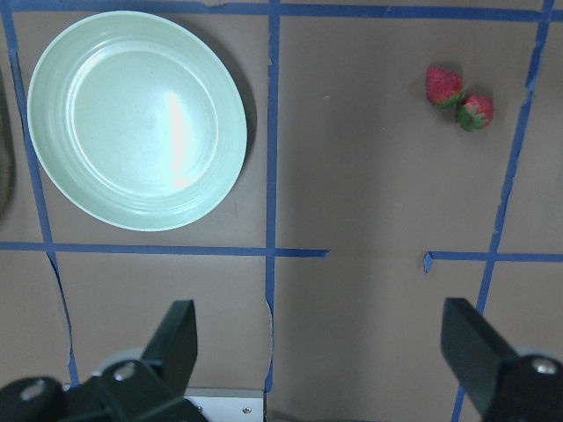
Q1. How close are the fingertips to the pale green plate at pixel [135, 112], distance-wise in cm? Number only.
A1. 30.5

Q2. How close are the fingertips to the strawberry at pixel [444, 87], distance-wise in cm? Number only.
A2. 27.6

